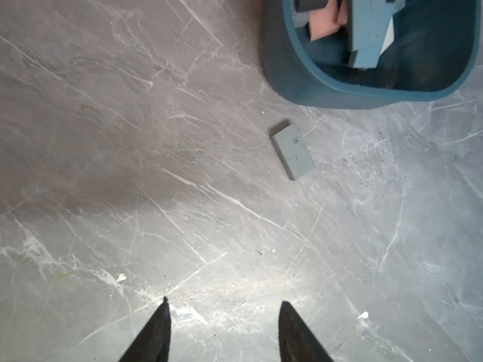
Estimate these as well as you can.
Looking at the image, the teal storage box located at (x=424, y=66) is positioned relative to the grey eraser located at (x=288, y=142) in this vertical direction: up.
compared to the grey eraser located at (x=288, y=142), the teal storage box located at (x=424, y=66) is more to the right in this shot.
